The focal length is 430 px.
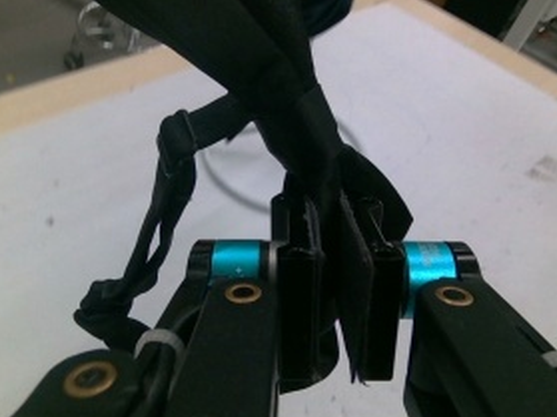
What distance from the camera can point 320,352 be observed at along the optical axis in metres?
0.094

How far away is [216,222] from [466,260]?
231 millimetres

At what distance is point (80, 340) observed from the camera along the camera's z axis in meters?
0.232

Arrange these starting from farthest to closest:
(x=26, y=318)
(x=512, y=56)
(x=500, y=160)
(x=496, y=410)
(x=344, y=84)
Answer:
(x=512, y=56) → (x=344, y=84) → (x=500, y=160) → (x=26, y=318) → (x=496, y=410)

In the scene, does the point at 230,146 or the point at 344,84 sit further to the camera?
the point at 344,84

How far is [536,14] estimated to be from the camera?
1.718m

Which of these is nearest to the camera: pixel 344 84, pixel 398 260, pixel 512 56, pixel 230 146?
pixel 398 260

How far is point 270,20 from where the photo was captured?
0.078m

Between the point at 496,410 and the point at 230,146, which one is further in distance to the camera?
the point at 230,146

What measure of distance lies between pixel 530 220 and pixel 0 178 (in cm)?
40.2

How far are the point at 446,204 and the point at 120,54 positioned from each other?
1311 mm

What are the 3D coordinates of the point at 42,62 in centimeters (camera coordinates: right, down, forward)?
(-74.6, -46.2, 136.3)

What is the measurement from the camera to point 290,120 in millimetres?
84

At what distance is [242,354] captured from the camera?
0.055m

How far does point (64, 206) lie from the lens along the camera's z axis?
0.932 ft

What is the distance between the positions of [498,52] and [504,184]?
0.993 ft

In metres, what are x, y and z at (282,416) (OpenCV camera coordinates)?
(0.002, 0.108, 0.226)

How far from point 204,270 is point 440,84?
1.495 feet

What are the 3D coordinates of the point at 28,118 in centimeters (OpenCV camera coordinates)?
(-20.4, -7.3, 35.2)

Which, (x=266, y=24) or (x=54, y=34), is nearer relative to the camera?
(x=266, y=24)

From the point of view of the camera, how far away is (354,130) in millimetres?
391

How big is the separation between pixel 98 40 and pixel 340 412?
149.0 cm

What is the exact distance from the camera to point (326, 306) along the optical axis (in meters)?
0.093
